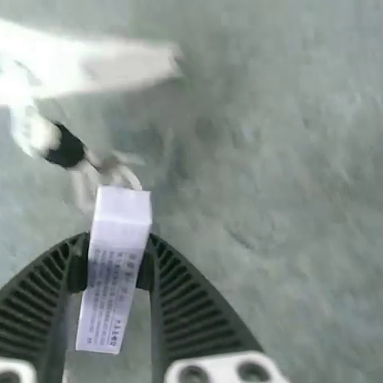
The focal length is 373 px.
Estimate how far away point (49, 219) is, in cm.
35.0
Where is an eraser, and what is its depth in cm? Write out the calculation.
Position in the image: (121, 218)
Opposite edges: (88, 266), (137, 274)
Size in pixels = √((137 − 88)² + (274 − 266)²) = 50 px
Actual size ≈ 1.7 cm
Depth = focal length × actual size ÷ size in pixels = 373 × 1.7 ÷ 50 = 12.7 cm
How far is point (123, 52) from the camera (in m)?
0.35
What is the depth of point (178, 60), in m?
0.34
